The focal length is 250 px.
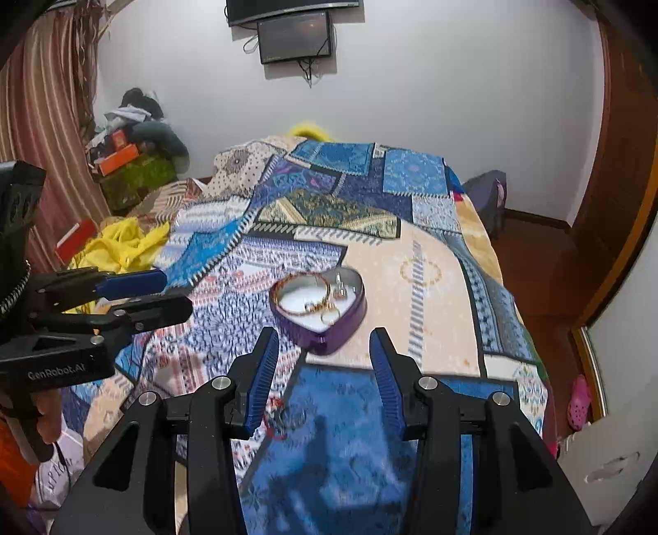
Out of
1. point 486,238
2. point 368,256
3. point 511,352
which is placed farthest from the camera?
point 486,238

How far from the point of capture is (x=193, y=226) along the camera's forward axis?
0.602 metres

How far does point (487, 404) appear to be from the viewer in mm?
62

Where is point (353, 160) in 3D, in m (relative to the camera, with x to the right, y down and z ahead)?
(0.107, -0.365, 0.773)

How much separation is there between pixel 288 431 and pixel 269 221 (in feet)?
1.074

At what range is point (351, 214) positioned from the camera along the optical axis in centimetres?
41.5

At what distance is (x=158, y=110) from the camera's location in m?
1.233

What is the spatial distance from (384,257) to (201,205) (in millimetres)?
557

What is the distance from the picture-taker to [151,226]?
880mm

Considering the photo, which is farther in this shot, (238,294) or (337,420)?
(238,294)

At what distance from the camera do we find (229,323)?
278mm

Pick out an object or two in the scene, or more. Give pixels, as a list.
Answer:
- bangle (306, 294)

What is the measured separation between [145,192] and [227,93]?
77.2cm

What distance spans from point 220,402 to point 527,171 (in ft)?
6.312

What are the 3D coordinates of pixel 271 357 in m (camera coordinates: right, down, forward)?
(-0.021, 0.036, 0.102)

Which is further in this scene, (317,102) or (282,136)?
(317,102)

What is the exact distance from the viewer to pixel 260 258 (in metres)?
0.367

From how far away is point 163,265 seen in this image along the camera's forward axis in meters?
0.540
